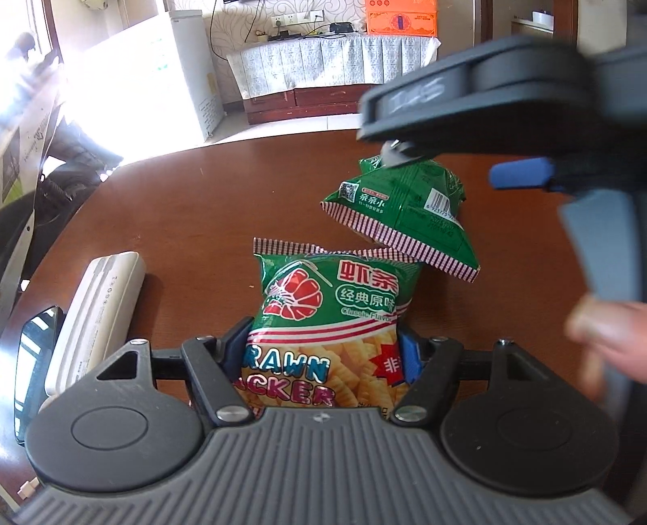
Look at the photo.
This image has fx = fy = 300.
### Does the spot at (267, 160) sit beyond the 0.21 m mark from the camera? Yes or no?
yes

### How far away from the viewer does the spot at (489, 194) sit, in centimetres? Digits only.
31.1

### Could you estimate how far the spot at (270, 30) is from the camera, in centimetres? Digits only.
174.7

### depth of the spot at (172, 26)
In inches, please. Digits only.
45.5

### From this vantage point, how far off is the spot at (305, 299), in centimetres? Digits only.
12.9

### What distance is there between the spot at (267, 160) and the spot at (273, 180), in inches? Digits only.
2.5

